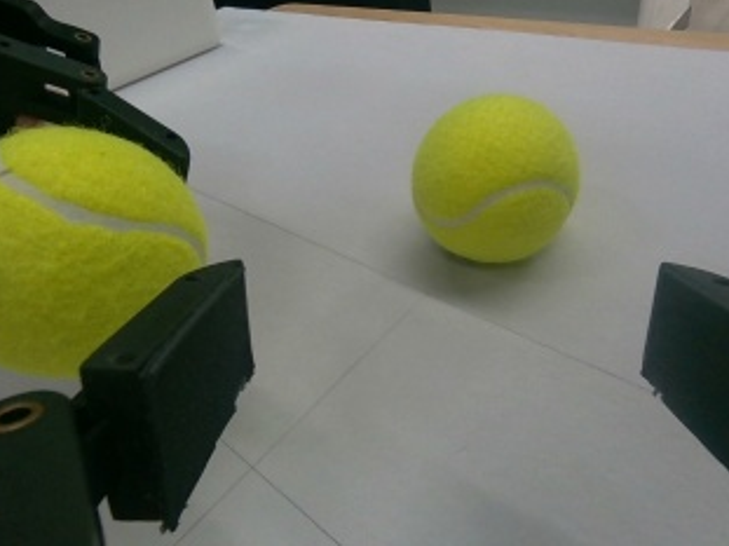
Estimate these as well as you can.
**If you packed items into a bag while scanning the picture left to right, would the held ball seen at column 62, row 249 go in after the free ball seen at column 498, row 179?**
no

**To list the held ball seen at column 62, row 249 after the free ball seen at column 498, row 179 when naming things across the image from one edge to the other, which edge, right or left, do you begin at?**
right

